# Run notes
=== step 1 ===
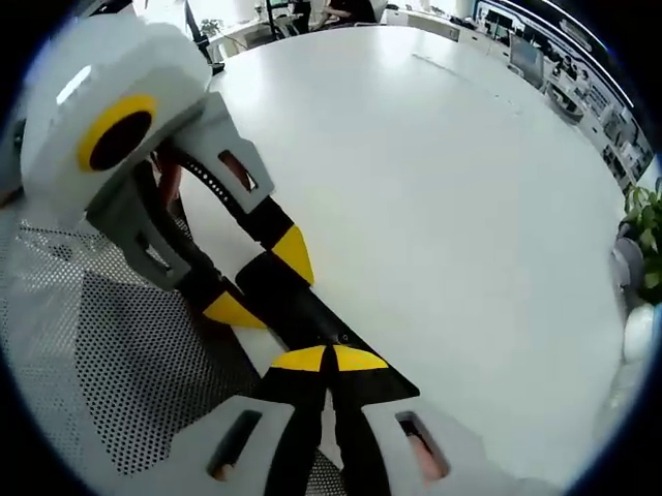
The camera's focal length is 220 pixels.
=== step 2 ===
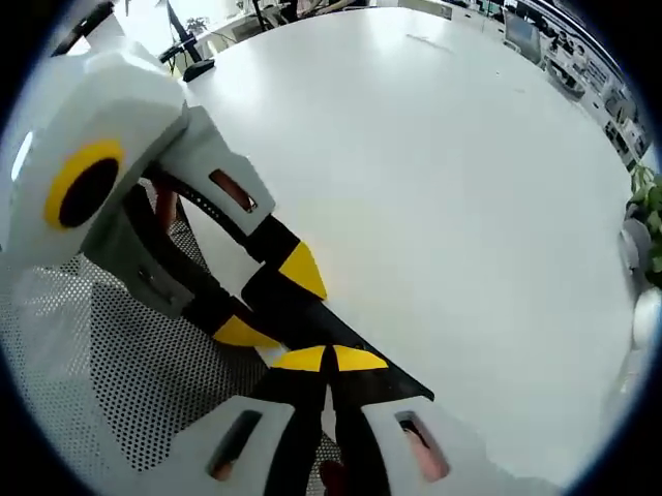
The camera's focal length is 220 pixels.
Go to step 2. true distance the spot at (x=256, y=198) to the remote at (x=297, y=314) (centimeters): 7
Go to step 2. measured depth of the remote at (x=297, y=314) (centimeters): 12
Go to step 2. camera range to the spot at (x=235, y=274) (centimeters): 13
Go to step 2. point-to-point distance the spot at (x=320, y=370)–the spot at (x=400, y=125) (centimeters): 23
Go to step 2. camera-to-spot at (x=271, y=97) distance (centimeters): 24
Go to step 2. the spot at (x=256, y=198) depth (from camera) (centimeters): 7
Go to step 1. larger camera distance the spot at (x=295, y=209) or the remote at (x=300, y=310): spot at (x=295, y=209)
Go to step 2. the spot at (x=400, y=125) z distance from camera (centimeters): 20
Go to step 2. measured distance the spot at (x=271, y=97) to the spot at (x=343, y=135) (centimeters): 14
